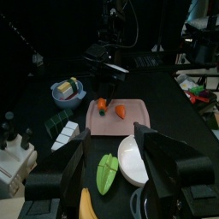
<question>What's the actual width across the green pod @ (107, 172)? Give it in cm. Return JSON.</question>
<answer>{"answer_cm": 4.5}</answer>
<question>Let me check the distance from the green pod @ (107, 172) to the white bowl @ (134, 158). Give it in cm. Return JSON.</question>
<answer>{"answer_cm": 9.1}</answer>
